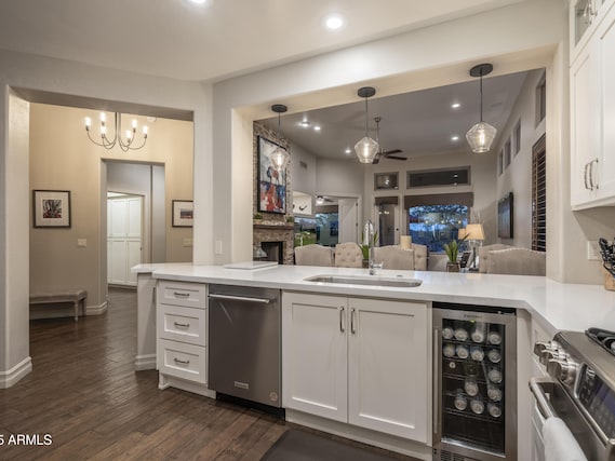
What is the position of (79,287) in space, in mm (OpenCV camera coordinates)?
(-3281, 828, 4468)

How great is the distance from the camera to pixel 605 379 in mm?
620

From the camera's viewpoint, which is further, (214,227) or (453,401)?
(214,227)

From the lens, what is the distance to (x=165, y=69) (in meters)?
2.72

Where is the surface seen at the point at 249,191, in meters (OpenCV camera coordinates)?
(-0.59, -0.40, 3.11)

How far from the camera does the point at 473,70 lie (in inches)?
81.2

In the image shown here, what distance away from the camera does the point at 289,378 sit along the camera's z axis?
1849 mm

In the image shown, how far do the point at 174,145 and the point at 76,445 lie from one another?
4050 mm

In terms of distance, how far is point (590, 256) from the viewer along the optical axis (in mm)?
1641

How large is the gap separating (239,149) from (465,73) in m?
2.02

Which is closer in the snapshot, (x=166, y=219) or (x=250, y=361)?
(x=250, y=361)

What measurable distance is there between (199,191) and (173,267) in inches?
29.3

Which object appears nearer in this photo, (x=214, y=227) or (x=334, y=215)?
(x=214, y=227)

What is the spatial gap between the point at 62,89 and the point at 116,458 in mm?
2767

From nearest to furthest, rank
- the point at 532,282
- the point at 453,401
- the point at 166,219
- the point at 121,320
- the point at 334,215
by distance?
the point at 453,401 < the point at 532,282 < the point at 121,320 < the point at 166,219 < the point at 334,215

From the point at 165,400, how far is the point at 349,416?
139 centimetres

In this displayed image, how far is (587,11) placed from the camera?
1.46 m

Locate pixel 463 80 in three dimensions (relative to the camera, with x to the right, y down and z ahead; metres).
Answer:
(1.19, -1.15, 2.23)

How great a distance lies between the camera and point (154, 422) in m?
1.94

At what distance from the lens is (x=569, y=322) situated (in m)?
1.00

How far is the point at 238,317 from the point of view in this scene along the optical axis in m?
2.01

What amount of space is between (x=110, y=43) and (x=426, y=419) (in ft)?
10.8

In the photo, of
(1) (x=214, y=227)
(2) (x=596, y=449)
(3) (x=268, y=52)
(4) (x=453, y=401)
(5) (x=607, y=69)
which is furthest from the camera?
(1) (x=214, y=227)
